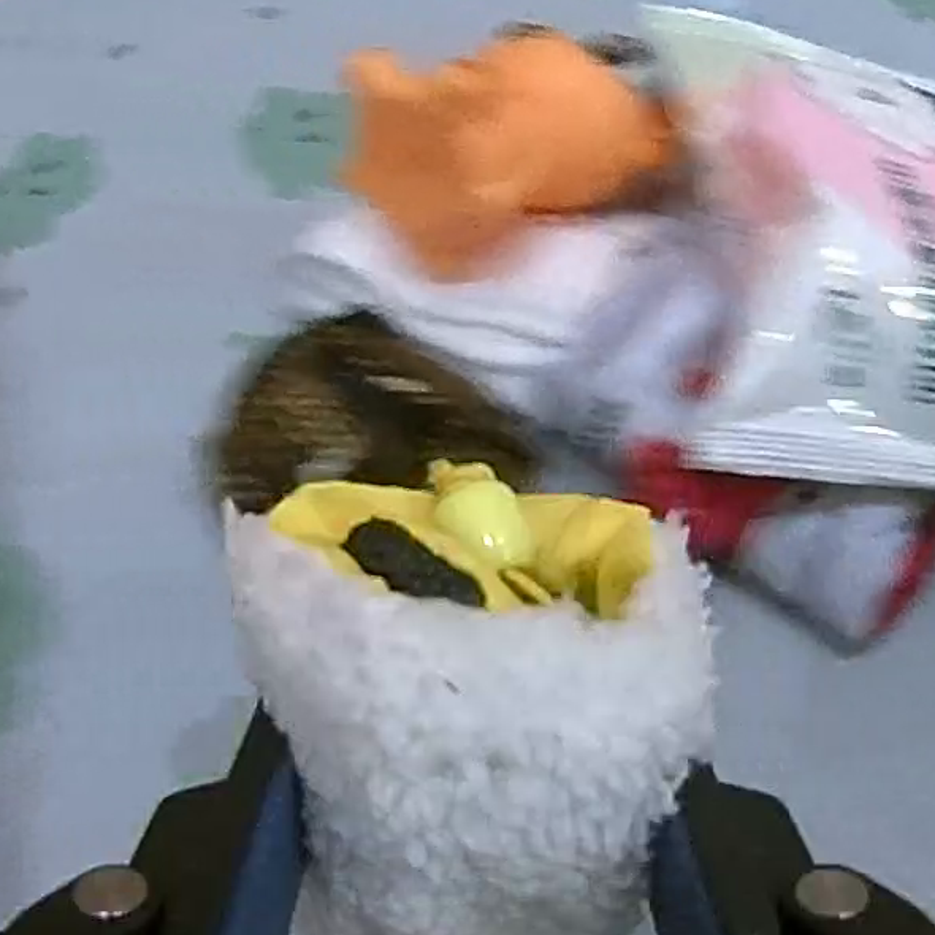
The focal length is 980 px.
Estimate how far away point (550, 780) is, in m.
0.095
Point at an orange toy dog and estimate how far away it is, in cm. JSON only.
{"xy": [533, 127], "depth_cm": 20.5}
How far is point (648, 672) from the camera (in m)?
0.100
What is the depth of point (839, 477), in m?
0.171
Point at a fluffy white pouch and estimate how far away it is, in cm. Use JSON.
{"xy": [488, 772], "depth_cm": 9.5}
